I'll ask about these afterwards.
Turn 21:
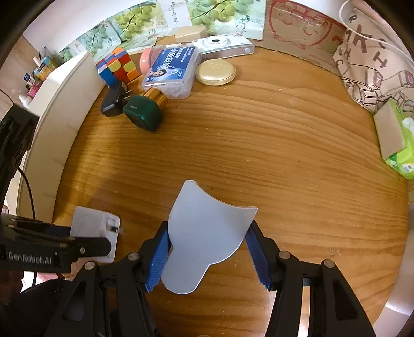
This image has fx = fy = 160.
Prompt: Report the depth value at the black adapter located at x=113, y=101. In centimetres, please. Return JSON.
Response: {"answer_cm": 16.9}

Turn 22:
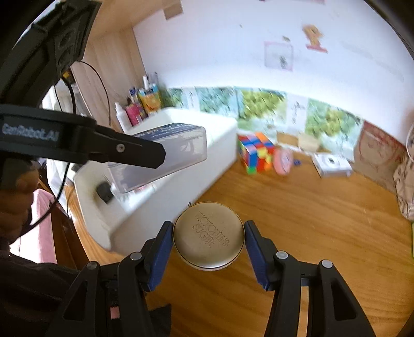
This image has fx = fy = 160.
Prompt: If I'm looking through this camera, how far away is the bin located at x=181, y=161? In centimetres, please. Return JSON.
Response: {"answer_cm": 12.9}

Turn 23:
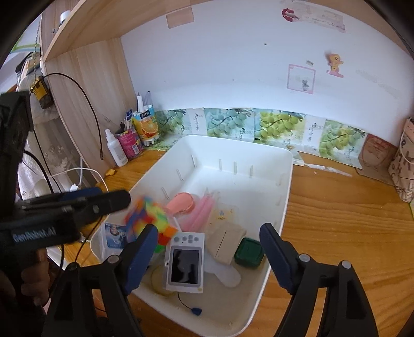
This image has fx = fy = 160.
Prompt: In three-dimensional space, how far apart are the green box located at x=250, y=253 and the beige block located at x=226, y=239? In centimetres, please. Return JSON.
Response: {"answer_cm": 3.7}

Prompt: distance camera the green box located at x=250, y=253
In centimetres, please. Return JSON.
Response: {"answer_cm": 19.9}

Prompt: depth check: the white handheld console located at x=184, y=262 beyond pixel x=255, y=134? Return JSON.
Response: {"answer": false}

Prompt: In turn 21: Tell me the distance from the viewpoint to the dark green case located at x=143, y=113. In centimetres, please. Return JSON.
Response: {"answer_cm": 14.4}

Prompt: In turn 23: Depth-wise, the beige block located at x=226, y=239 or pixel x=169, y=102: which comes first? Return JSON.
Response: {"answer": "beige block located at x=226, y=239"}

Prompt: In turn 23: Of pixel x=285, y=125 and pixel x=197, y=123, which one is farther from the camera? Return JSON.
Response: {"answer": "pixel x=197, y=123"}

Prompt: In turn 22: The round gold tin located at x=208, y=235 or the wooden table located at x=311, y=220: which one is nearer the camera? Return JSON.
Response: {"answer": "round gold tin"}

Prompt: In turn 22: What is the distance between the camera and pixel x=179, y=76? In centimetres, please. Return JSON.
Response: {"answer_cm": 48.0}

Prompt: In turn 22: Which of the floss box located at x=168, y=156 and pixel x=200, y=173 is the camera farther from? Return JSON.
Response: {"answer": "pixel x=200, y=173"}

